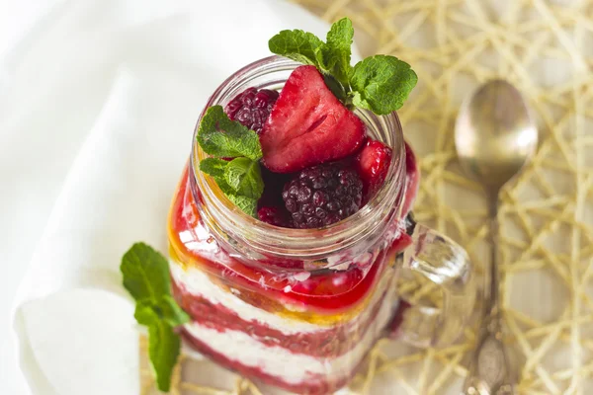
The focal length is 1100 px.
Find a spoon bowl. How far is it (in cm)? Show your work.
Location: (494, 134)
Edge pixels: (490, 193), (499, 80)
Apparent size = √((499 - 490)² + (193 - 80)²) = 113 px
Actual size ≈ 4.8 cm
Distance from the camera = focal length · actual size / apparent size = 1100 · 4.8 / 113 = 46.7 cm
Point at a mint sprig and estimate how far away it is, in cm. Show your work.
Location: (347, 79)
Edge pixels: (278, 34), (408, 95)
Apparent size = √((408 - 278)² + (95 - 34)²) = 144 px
Actual size ≈ 4.5 cm
Distance from the camera = focal length · actual size / apparent size = 1100 · 4.5 / 144 = 34.4 cm
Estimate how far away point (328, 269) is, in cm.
34.8
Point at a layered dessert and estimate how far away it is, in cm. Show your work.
Location: (296, 199)
Edge pixels: (269, 383), (334, 25)
Apparent size = √((334 - 269)² + (383 - 25)²) = 364 px
Actual size ≈ 11.6 cm
Distance from the camera = focal length · actual size / apparent size = 1100 · 11.6 / 364 = 35.1 cm
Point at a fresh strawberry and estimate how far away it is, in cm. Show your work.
Location: (308, 125)
Edge pixels: (275, 171), (332, 93)
Apparent size = √((332 - 275)² + (171 - 93)²) = 97 px
Actual size ≈ 3.0 cm
Distance from the camera = focal length · actual size / apparent size = 1100 · 3.0 / 97 = 34.0 cm
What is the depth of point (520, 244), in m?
0.47
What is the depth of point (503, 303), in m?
0.46
